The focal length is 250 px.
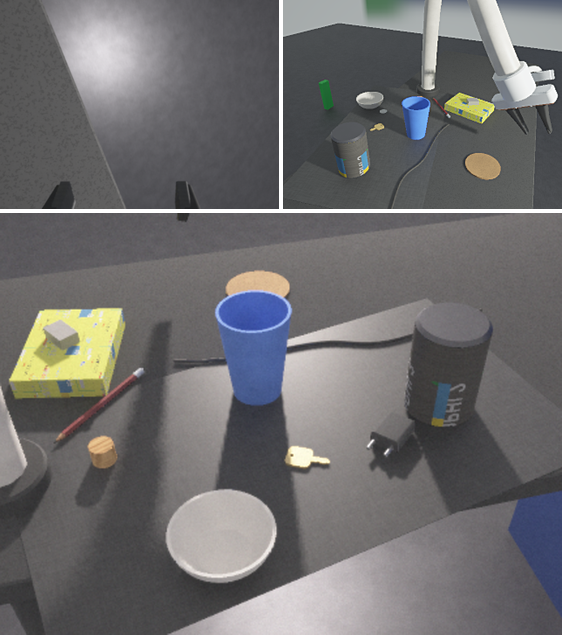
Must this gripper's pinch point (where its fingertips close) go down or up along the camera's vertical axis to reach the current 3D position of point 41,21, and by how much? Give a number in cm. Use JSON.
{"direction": "up", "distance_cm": 9.4}

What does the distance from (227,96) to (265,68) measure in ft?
1.16

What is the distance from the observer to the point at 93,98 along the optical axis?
1.11 m

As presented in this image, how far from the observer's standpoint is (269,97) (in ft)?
5.52

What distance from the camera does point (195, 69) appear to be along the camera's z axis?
1.34m

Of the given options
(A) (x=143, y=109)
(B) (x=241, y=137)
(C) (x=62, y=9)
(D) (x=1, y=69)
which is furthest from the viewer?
(B) (x=241, y=137)

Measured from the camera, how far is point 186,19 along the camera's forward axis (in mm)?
1249

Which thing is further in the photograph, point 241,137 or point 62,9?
point 241,137

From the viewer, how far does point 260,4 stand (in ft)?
4.81

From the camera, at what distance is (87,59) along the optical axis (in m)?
1.06

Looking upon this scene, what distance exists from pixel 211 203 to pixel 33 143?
166.4 cm

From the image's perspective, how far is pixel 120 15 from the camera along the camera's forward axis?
1.09 meters

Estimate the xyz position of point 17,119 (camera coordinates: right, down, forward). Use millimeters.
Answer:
(-81, 10, 169)

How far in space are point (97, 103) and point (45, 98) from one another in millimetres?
955

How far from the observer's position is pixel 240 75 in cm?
151.0

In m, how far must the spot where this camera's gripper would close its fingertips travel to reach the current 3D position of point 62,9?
0.99

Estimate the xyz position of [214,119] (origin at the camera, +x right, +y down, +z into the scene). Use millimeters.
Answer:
(441, 86, 1483)

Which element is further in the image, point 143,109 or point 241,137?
point 241,137

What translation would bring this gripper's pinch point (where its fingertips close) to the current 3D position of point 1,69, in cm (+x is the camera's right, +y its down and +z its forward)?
(-8.0, -6.2, 4.2)

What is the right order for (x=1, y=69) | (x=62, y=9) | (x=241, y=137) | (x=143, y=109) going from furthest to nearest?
(x=241, y=137) → (x=143, y=109) → (x=62, y=9) → (x=1, y=69)

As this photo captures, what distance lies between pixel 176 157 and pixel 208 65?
0.54 m

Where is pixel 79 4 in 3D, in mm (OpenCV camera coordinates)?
(-239, -395, 1000)

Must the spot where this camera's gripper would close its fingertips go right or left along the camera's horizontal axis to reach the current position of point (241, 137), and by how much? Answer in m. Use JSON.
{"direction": "right", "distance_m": 0.666}

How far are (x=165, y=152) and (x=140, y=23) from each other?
68.1 centimetres

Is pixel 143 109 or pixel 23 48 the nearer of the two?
pixel 23 48

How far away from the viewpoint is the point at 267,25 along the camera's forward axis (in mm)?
1526

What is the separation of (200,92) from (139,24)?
1.680 feet
